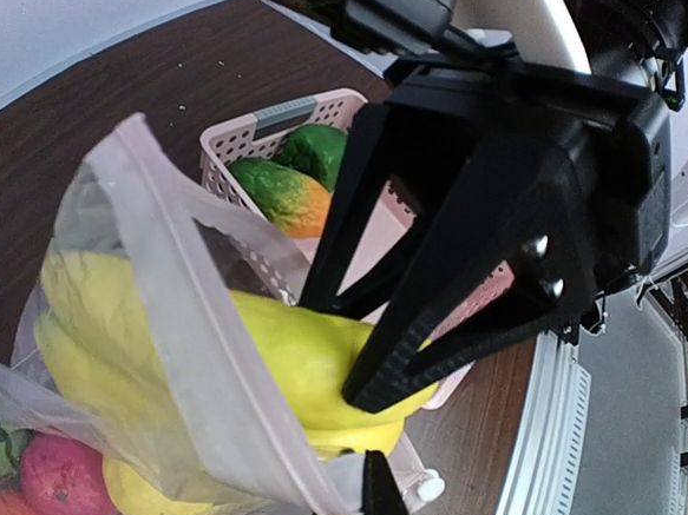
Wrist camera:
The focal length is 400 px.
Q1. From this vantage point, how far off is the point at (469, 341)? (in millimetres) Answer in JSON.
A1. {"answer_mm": 109}

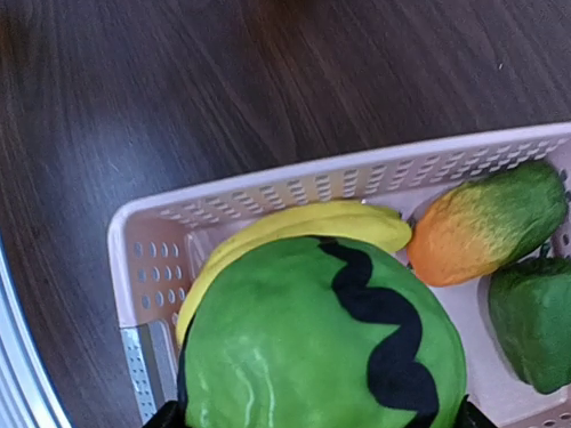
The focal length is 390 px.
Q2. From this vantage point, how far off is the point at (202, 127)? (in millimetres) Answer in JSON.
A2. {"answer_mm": 285}

